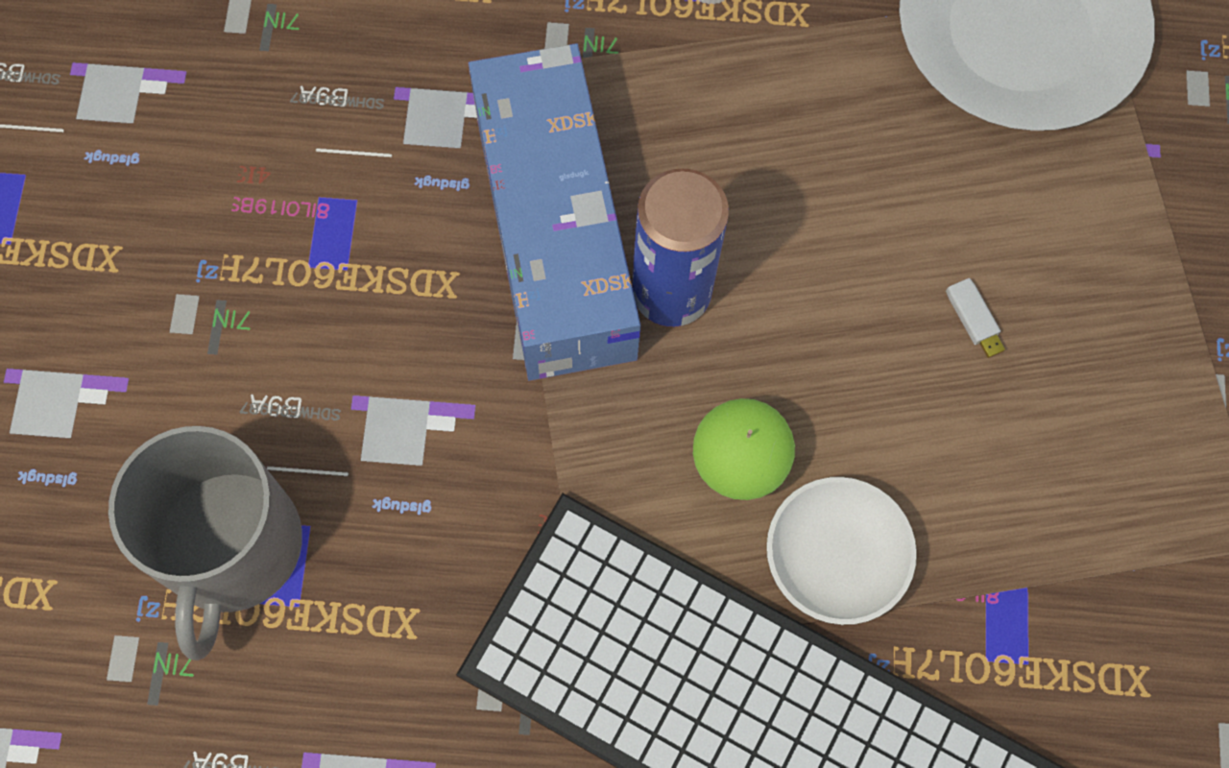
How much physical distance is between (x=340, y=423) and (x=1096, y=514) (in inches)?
19.24

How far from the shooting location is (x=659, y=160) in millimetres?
1024

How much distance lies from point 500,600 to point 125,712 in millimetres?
237

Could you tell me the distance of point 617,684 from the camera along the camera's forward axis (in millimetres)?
896

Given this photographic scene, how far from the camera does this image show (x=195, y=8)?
1059 millimetres

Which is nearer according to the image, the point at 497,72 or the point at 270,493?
the point at 270,493

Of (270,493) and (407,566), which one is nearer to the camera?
(270,493)

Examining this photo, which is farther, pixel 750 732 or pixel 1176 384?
pixel 1176 384

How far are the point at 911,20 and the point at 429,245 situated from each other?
0.371 m

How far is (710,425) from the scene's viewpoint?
0.915 m

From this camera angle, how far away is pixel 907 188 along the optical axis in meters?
1.021

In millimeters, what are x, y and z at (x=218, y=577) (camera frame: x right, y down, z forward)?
(-222, 109, 837)

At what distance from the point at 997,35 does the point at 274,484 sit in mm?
589

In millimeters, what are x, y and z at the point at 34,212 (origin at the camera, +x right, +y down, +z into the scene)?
(-392, -116, 1007)

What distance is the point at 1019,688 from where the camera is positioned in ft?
3.013

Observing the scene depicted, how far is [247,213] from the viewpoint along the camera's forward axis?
3.313 ft

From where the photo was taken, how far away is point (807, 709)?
0.896m
